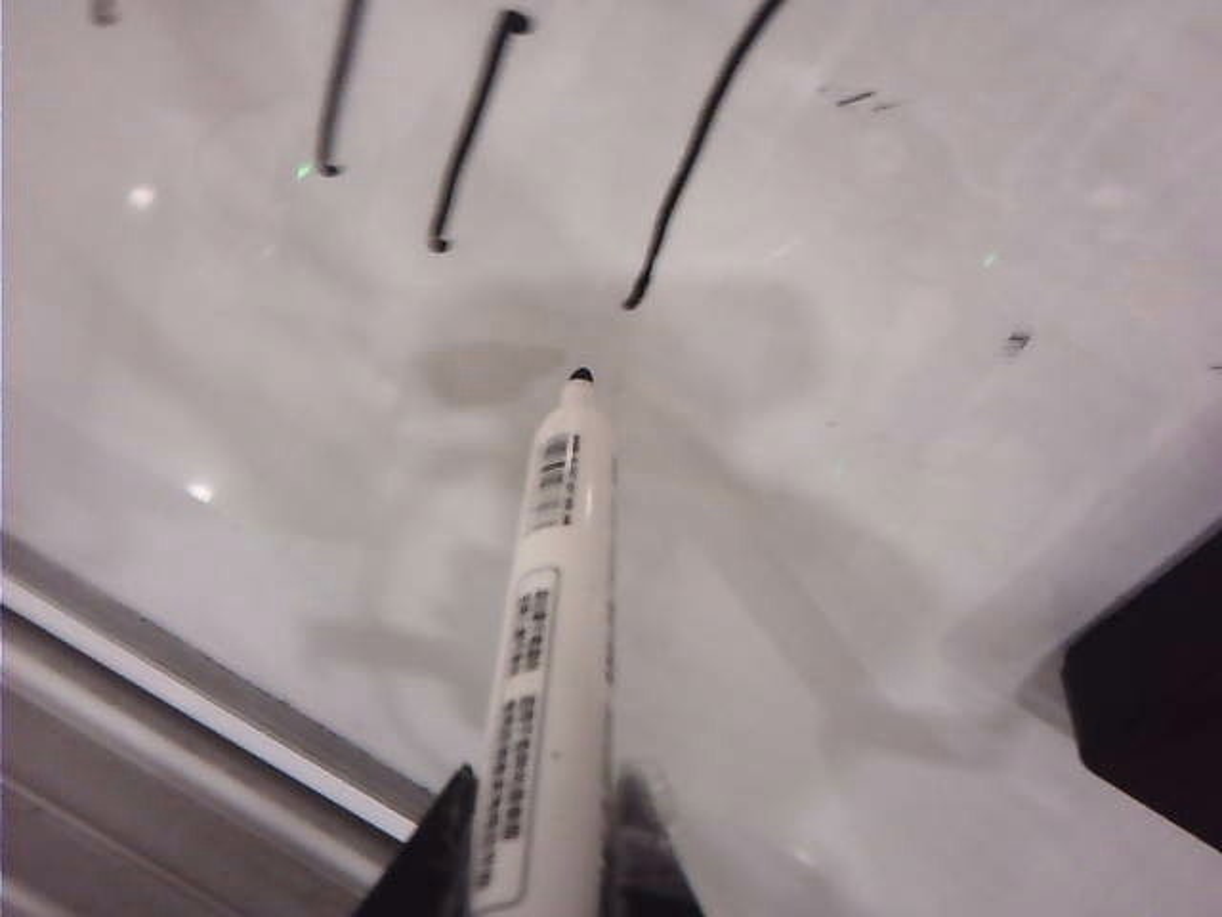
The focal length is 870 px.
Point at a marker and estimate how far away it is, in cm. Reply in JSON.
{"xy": [556, 633], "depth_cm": 10.5}
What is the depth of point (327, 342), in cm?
19.6
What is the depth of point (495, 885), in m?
0.08
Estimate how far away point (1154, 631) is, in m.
0.16
